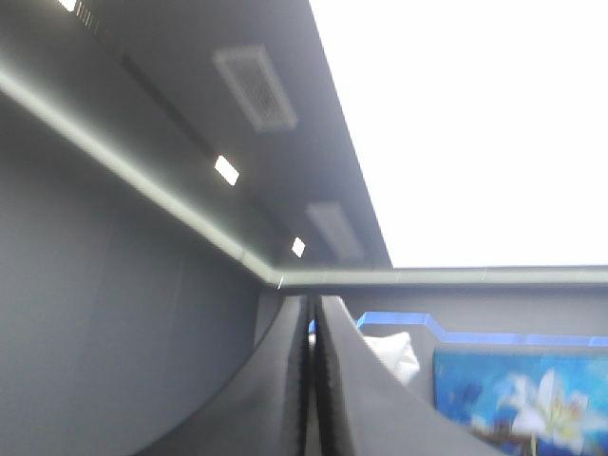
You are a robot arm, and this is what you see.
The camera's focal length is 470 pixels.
1. Can you tell how far the point at (237, 172) is from the camera (m)?
3.92
2. Does the point at (257, 132) appear deeper in the image than the point at (27, 177)?
yes
3. the depth at the point at (410, 53) (m)?
2.33
4. I need the actual distance from the point at (160, 154) to the point at (364, 318), not the on-screen one. (in m)
3.46
5. I'm trying to tell which is farther from the camera, the point at (160, 154) or the point at (364, 318).
point at (364, 318)
6. What is the depth value of the point at (197, 287) (m)?
4.79
